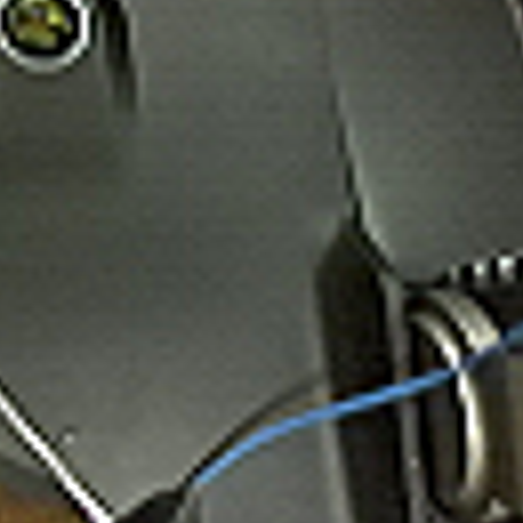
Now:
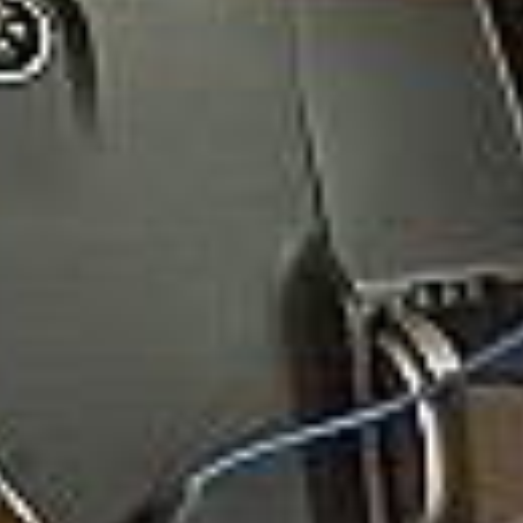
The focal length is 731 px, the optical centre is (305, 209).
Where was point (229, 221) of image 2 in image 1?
[265, 203]
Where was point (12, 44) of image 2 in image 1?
[52, 31]
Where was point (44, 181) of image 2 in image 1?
[86, 164]
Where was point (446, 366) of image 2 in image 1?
[486, 341]
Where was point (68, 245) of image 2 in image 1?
[110, 226]
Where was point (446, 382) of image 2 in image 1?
[486, 357]
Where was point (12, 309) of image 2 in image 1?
[56, 288]
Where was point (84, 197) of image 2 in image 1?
[125, 179]
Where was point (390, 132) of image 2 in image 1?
[421, 118]
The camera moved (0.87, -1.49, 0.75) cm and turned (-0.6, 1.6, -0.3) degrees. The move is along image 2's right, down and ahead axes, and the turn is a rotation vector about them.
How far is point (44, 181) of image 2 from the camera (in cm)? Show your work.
In image 1: (86, 164)
Lens distortion: small
Corrected for the turn = (86, 164) rotated by (0.6, -1.6, 0.3) degrees = (64, 155)
Parallax in y = 155 − 181 = -26 px
Pixels from centre = 155 − 209 = -54 px
Depth = (focal length × move down − pixels from centre × move ahead) ÷ parallax = (731 × (-1.49) − (-54) × 0.75) ÷ (-26) = (-1089.19 − (-40.5)) ÷ (-26) = -1048.69 ÷ (-26) = 40.3 cm
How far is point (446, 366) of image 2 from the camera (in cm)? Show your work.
In image 1: (486, 341)
Lens distortion: small
Corrected for the turn = (486, 341) rotated by (0.6, -1.6, 0.3) degrees = (464, 333)
Parallax in y = 333 − 366 = -33 px
Pixels from centre = 333 − 209 = 124 px
Depth = (focal length × move down − pixels from centre × move ahead) ÷ parallax = (731 × (-1.49) − 124 × 0.75) ÷ (-33) = (-1089.19 − 93) ÷ (-33) = -1182.19 ÷ (-33) = 35.8 cm
